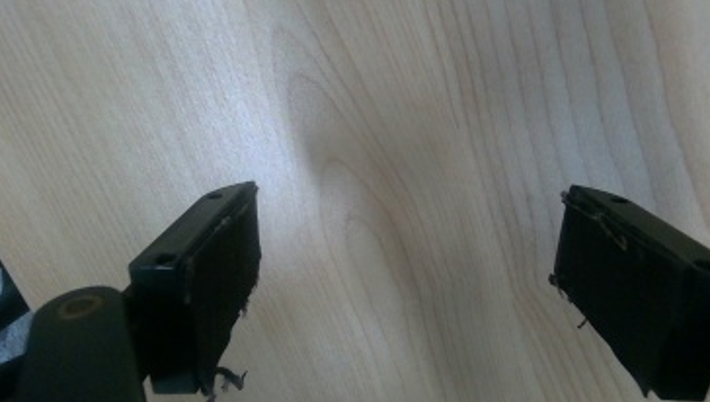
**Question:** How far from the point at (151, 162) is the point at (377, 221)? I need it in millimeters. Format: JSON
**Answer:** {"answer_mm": 79}

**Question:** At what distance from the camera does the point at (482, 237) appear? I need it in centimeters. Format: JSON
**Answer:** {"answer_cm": 14.7}

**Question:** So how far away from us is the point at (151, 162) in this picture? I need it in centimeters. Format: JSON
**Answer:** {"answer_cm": 14.4}

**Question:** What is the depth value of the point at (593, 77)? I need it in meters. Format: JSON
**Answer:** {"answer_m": 0.132}

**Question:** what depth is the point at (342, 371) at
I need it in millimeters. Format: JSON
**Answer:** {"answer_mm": 162}

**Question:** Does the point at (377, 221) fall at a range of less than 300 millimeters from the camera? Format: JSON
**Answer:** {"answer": true}

